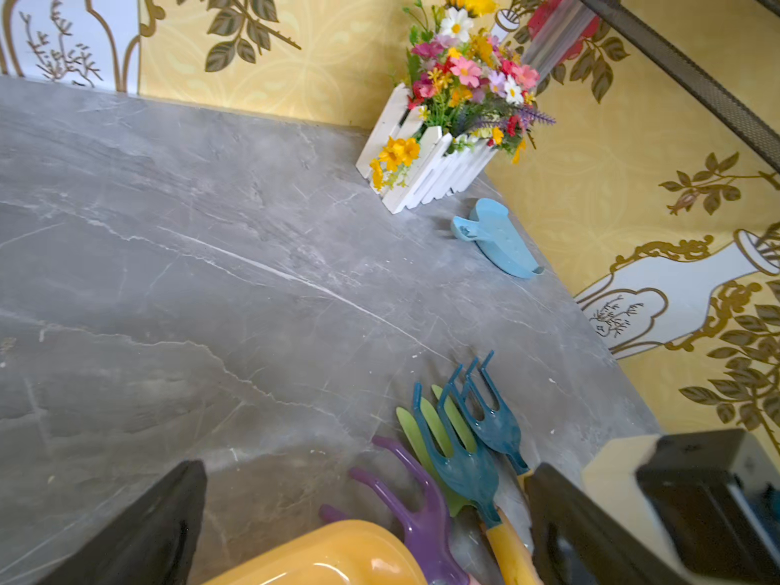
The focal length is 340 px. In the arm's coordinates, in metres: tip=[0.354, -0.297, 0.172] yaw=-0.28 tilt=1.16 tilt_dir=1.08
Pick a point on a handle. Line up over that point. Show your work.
Handle: at (514, 559)
Where the gripper would land: (244, 525)
Offset right in the picture ≈ 0.195 m
Offset up in the picture ≈ -0.018 m
Picture right, in the arm's axes = (cos(yaw), sin(yaw)) = (cos(-0.28), sin(-0.28)) = (0.961, -0.276)
Picture up, in the arm's axes = (-sin(yaw), cos(yaw)) = (0.276, 0.961)
Move = offset right * picture right + offset up * picture up = 0.195 * (0.961, -0.276) + (-0.018) * (0.276, 0.961) = (0.182, -0.071) m
Goal = tip + move = (0.354, -0.297) + (0.182, -0.071) = (0.536, -0.368) m
Length of the move = sqrt(0.182^2 + (-0.071)^2) = 0.195 m
Lined up before moving (within 0.02 m)? 0.195 >= 0.02, so no
